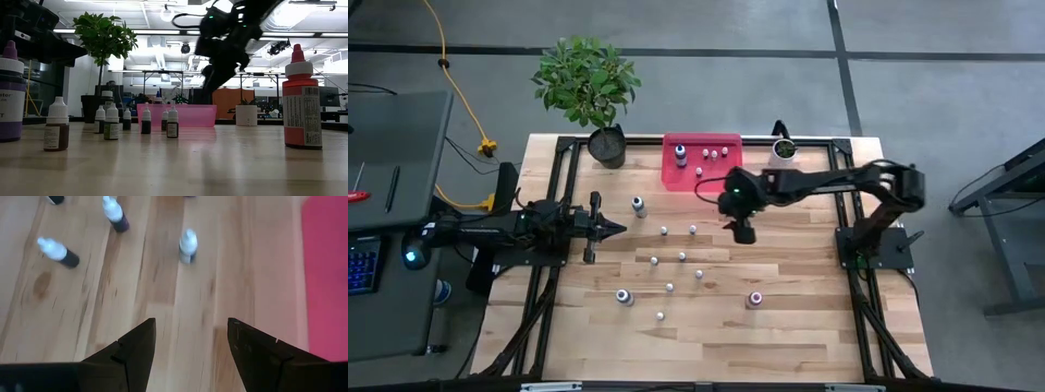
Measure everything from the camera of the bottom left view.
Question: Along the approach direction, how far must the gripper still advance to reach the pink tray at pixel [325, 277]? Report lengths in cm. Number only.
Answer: 9.6

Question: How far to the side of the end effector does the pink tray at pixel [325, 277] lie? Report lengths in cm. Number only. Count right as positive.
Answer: 15.7

